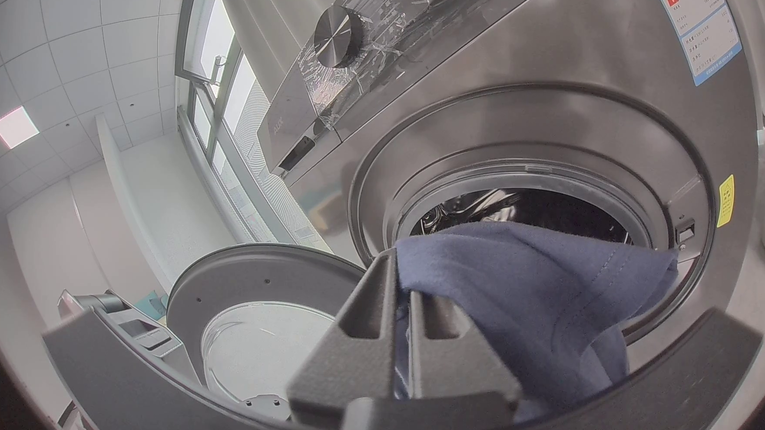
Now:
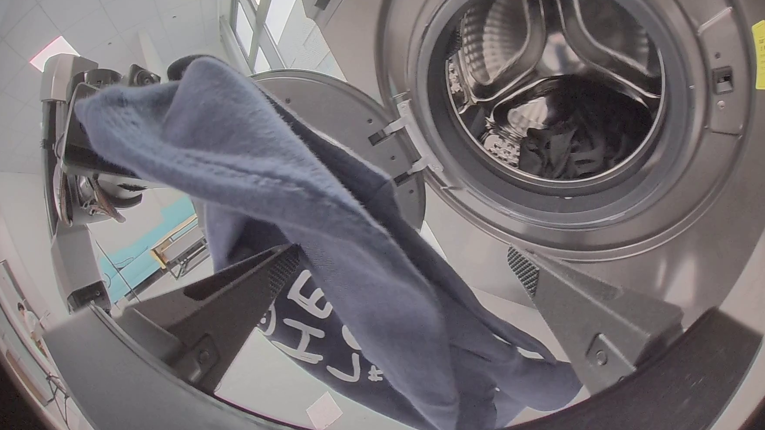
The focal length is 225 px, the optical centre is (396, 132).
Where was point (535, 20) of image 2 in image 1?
hidden
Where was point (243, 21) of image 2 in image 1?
[201, 115]
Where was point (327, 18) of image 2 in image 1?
[293, 179]
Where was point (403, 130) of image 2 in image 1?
hidden
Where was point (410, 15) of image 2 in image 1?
[384, 199]
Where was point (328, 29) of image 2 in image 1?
[295, 190]
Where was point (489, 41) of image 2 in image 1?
hidden
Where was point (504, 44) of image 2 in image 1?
hidden
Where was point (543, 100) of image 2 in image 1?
[513, 208]
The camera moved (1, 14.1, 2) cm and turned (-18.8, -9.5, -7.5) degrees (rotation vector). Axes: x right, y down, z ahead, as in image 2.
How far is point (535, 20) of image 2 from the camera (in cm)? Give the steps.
Match in image 1: hidden, so can't triangulate
Depth by eye ≈ 39.1 cm
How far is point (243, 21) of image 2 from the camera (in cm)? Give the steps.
Match in image 1: (201, 115)
Lens distortion: too large to triangulate
Depth by eye ≈ 260.8 cm
